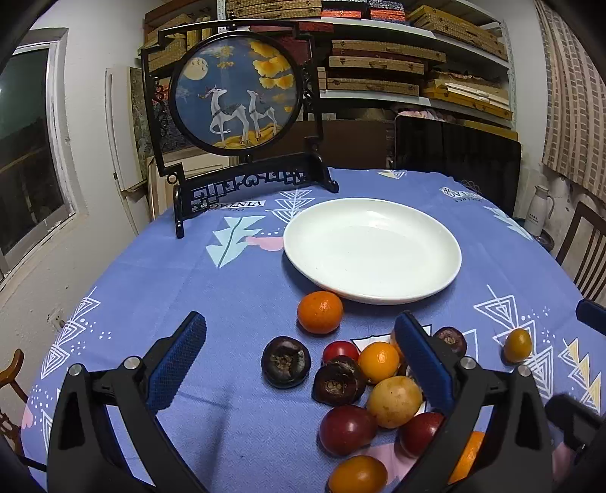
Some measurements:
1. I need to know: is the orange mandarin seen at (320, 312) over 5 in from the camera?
yes
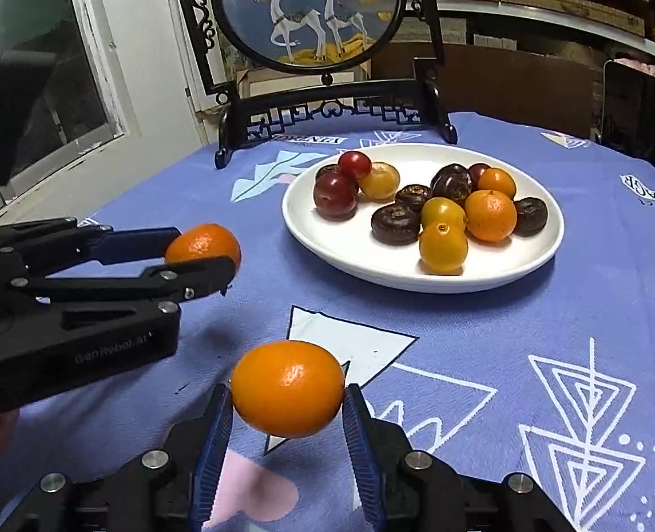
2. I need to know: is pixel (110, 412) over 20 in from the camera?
no
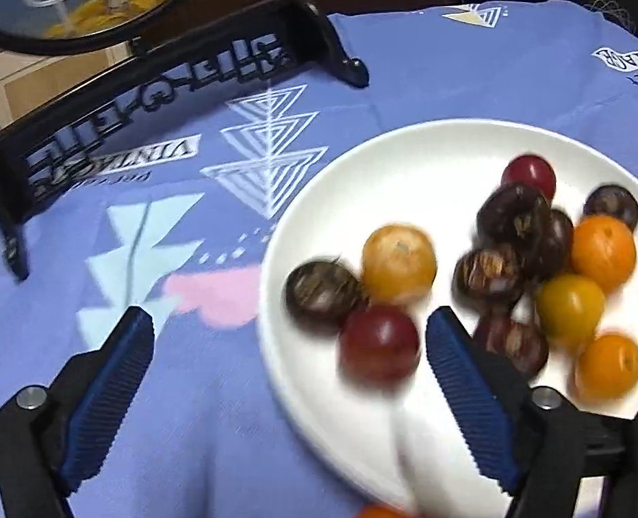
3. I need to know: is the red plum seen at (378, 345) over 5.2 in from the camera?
yes
